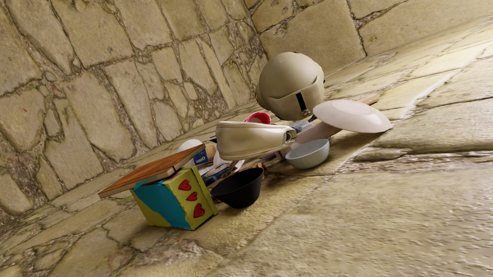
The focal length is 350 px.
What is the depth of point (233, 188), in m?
0.725
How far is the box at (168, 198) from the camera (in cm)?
81.5
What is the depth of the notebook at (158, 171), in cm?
84.4
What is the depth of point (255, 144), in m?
0.797
